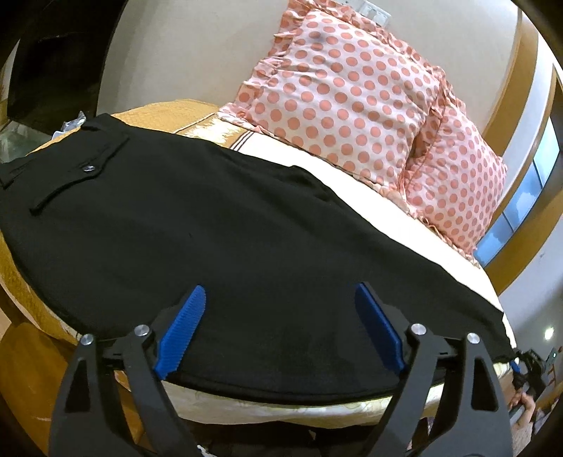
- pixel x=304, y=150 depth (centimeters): 47
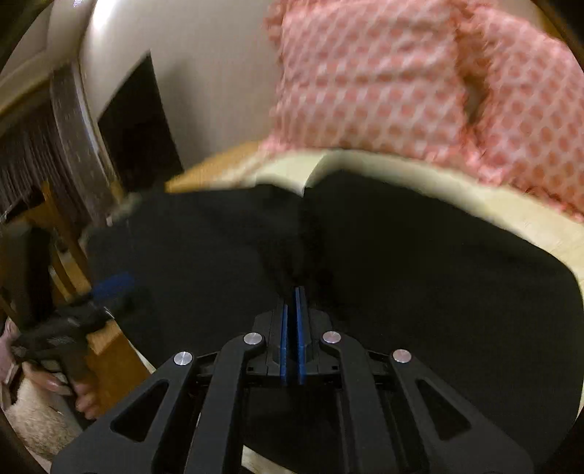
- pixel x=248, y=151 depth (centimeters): 58
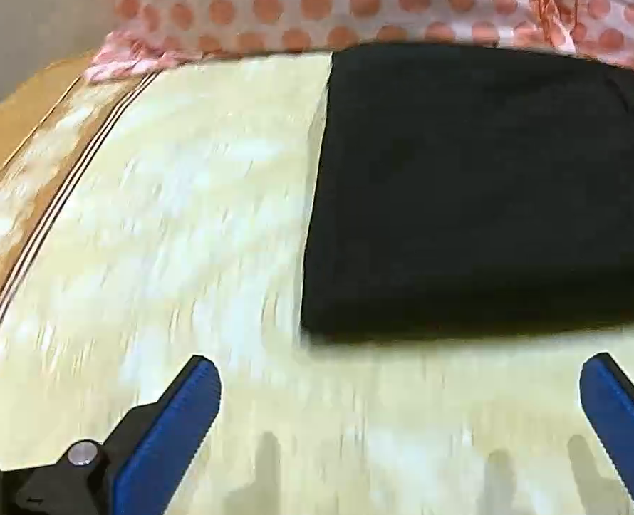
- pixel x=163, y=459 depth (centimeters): 8
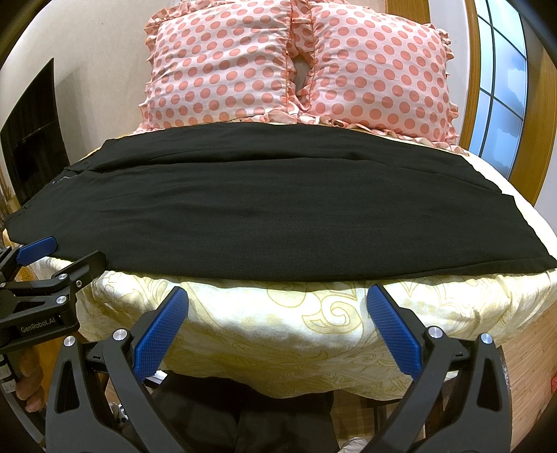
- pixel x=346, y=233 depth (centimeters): 14
